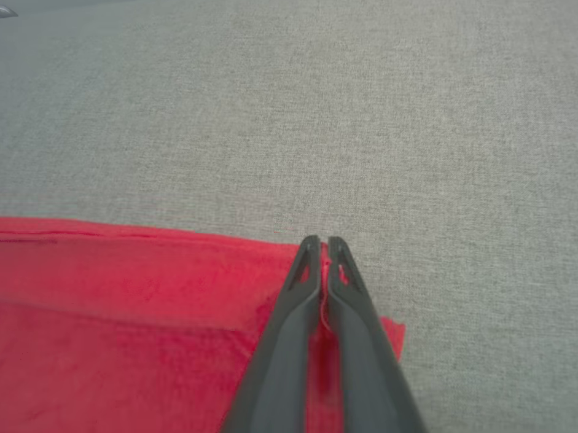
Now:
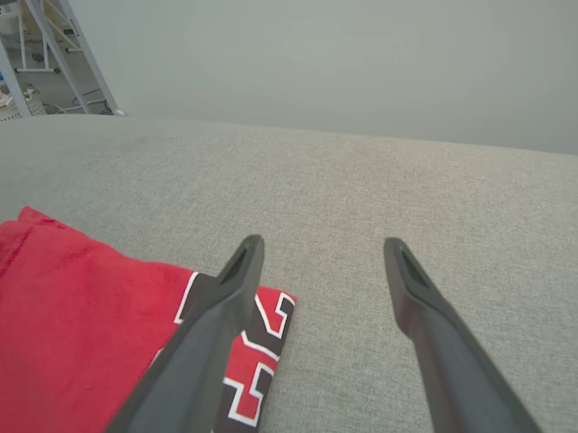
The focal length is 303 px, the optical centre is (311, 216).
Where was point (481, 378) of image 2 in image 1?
on the gripper
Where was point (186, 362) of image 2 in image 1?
on the gripper
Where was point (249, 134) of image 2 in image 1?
[98, 22]
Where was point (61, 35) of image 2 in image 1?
out of view
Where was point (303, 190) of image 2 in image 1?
[146, 108]
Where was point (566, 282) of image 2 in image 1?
[481, 214]
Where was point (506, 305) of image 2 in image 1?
[383, 261]
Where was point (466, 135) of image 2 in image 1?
out of view
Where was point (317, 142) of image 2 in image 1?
[185, 17]
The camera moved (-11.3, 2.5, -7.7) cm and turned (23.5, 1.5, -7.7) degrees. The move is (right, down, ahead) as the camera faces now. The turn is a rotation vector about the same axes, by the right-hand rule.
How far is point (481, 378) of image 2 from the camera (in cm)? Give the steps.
In image 1: it moves with the camera, so can't triangulate
Estimated depth ≈ 5.8 cm
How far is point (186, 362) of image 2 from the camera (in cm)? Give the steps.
In image 1: it moves with the camera, so can't triangulate
Estimated depth ≈ 6.4 cm
